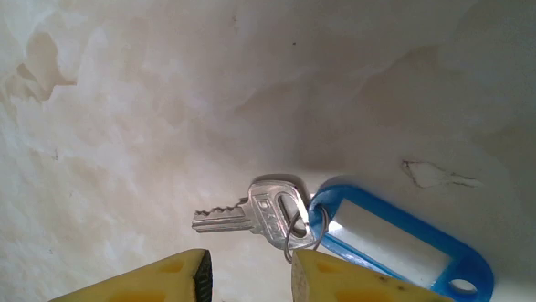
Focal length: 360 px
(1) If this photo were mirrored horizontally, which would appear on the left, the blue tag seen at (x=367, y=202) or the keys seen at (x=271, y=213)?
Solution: the blue tag
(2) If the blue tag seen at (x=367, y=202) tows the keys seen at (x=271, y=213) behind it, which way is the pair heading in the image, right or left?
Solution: right
